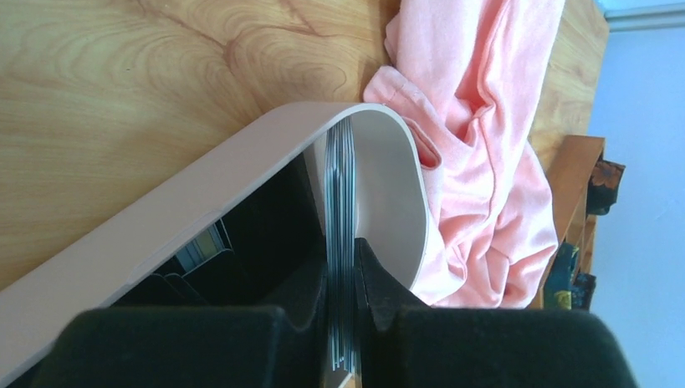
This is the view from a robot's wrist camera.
The spot at pixel x=79, y=149 lies at roughly 10.2 cm from the camera.
The spot at pixel x=138, y=17 lies at roughly 10.6 cm from the camera.
The spot at pixel x=347, y=250 lies at roughly 12.2 cm from the camera.
The spot at pixel x=631, y=295 lies at roughly 65.2 cm from the camera.
The spot at pixel x=217, y=199 lies at roughly 9.5 cm from the camera.
The spot at pixel x=61, y=269 lies at roughly 9.3 cm from the camera.
Relative to the camera, the spot at pixel x=510, y=173 sits at a depth of 22.6 cm.
The distance of the spot at pixel x=61, y=269 from the spot at pixel x=347, y=250 is about 8.0 cm.
